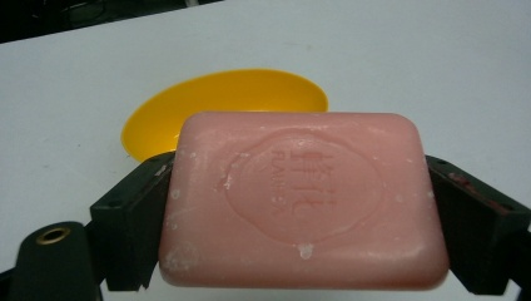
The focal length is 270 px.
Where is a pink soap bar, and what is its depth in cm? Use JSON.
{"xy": [301, 208], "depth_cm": 7.1}
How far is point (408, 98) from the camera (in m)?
0.254
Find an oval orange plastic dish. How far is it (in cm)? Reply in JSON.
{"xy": [246, 89], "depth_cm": 19.5}
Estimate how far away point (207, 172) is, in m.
0.075
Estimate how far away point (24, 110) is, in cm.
23.7
